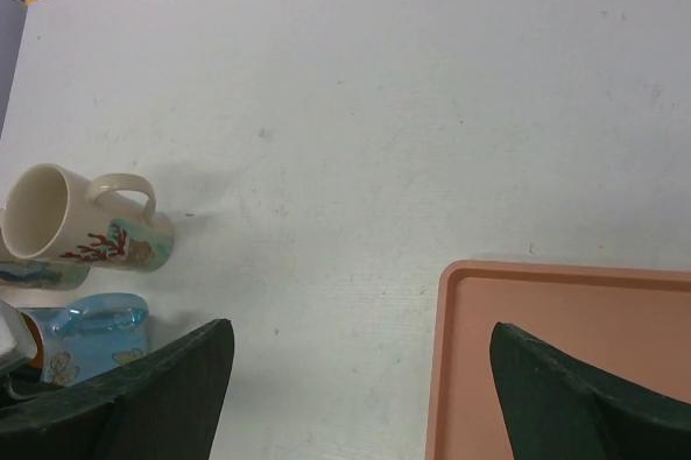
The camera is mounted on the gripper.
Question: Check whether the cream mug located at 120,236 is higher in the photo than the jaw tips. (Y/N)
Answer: Y.

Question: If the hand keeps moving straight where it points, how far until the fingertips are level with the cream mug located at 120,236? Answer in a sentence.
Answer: In the gripper's forward direction, the gap from the tips to the cream mug located at 120,236 measures 24.5 centimeters.

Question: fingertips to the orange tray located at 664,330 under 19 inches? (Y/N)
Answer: Y.

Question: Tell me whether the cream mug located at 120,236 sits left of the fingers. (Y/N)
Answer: Y.

